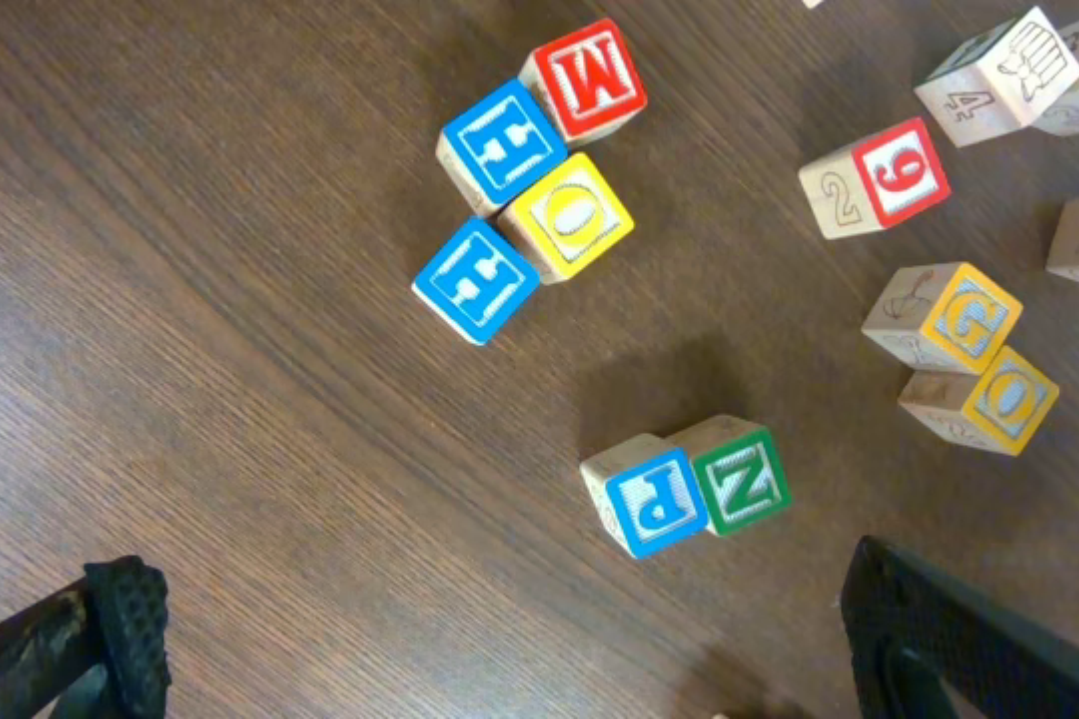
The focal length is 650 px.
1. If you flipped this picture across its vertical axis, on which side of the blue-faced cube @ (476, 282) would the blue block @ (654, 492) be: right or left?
left
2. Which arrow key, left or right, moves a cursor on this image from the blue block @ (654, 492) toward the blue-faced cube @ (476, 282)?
left
